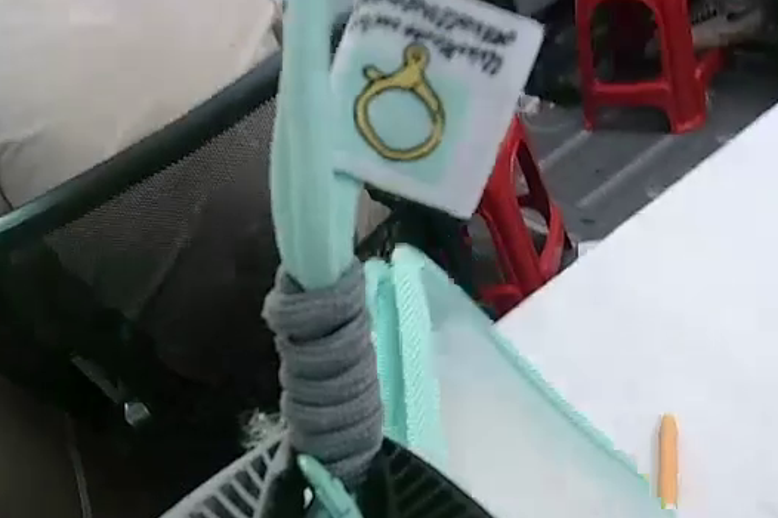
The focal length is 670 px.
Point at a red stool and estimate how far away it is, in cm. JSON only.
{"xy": [681, 88], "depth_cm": 179.4}
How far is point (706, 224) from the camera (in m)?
0.550
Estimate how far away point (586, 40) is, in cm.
183.9
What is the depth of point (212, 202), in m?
0.676
